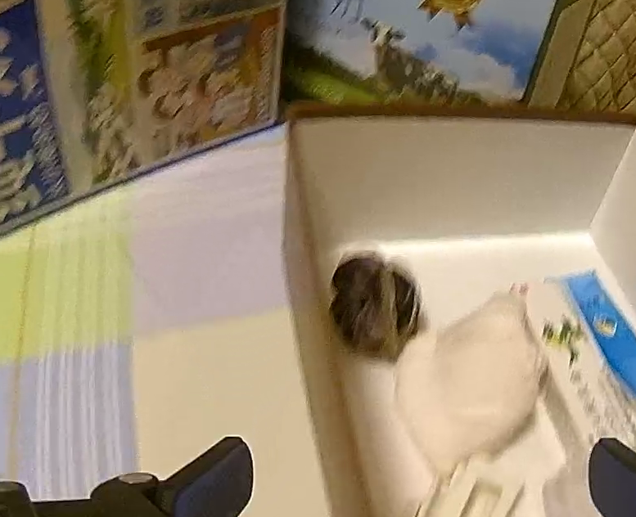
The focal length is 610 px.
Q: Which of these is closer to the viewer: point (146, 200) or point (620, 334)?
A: point (620, 334)
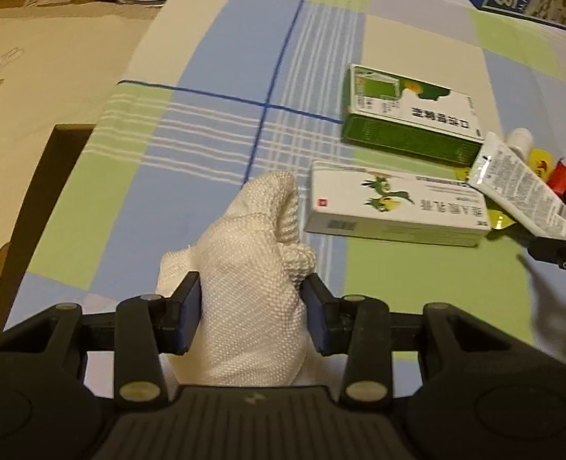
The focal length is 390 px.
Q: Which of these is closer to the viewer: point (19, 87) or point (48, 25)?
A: point (19, 87)
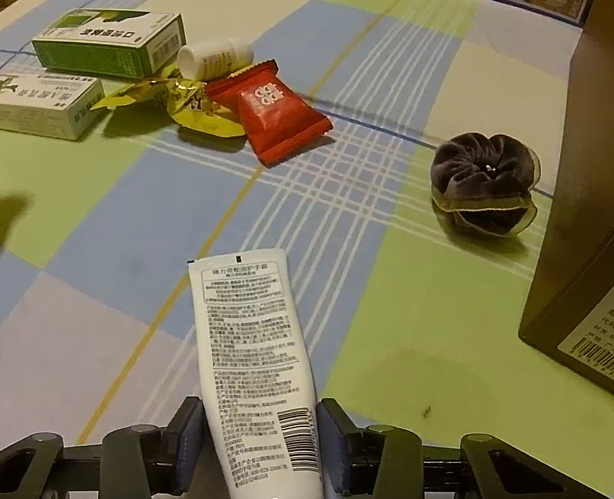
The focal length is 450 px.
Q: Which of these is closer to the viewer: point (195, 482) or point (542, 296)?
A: point (195, 482)
